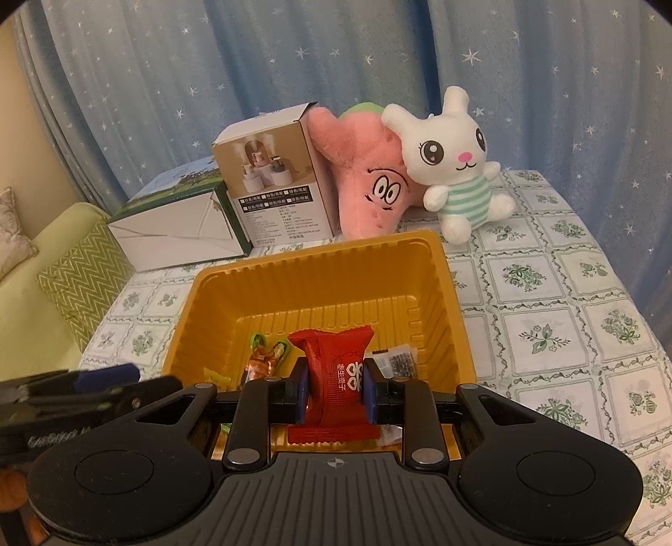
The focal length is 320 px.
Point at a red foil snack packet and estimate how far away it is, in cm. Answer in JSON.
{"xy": [336, 378], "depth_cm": 12.9}
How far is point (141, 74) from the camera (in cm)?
62.0
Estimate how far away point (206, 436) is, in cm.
7.5
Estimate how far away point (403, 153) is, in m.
0.350
